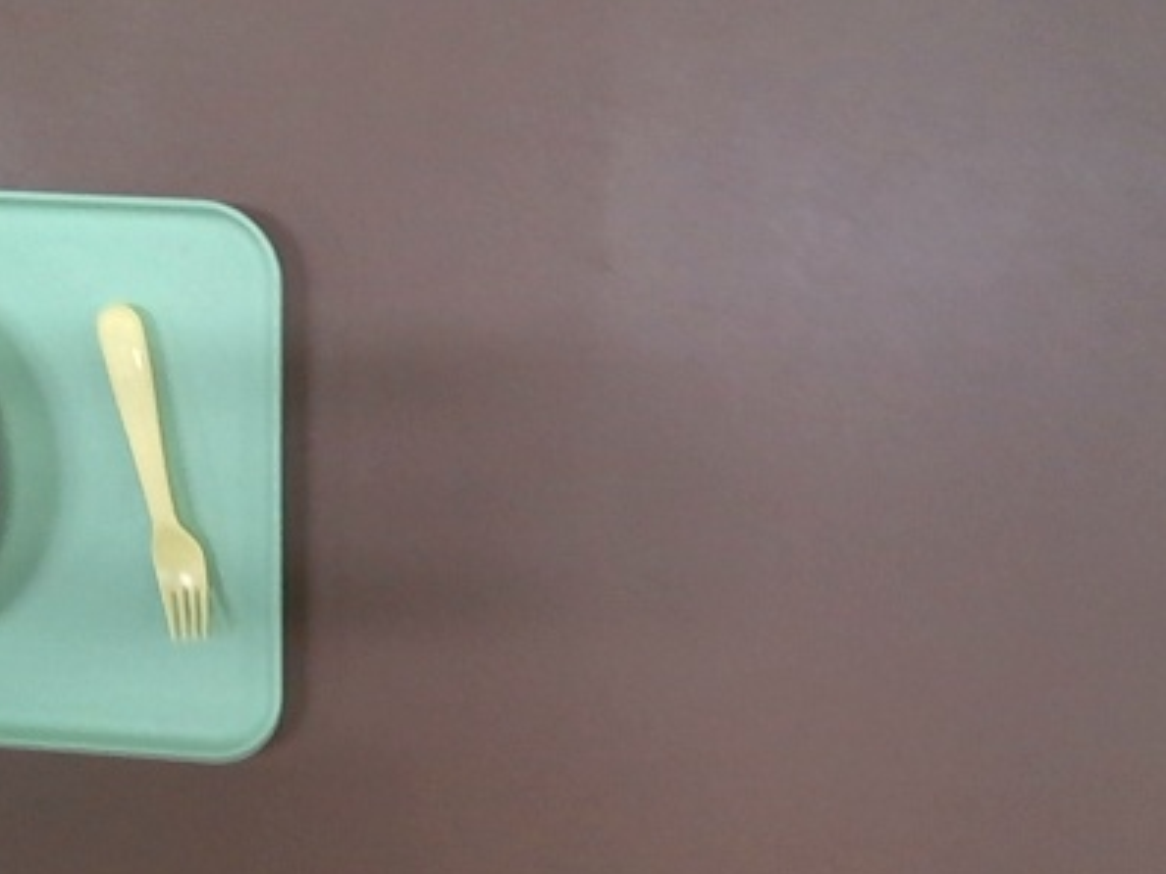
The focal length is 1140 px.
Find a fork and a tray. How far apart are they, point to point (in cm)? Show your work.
Fork: pixel (181, 563), depth ≈ 54.4 cm
Tray: pixel (57, 657), depth ≈ 56.2 cm
Gap in the image plane ≈ 8.2 cm
Depth gap = 56.2 - 54.4 = 1.8 cm
Total distance = √(gap in the image plane² + depth gap²) = √(8.2² + 1.8²) = 8.4 cm
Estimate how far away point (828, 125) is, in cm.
49.1
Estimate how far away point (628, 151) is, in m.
0.497
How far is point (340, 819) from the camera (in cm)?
57.8
